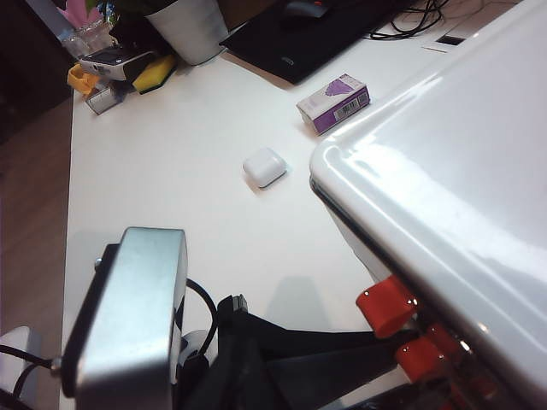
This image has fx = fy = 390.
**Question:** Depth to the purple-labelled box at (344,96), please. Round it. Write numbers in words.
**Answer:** Forty-five centimetres

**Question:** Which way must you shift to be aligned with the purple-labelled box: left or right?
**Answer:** Right

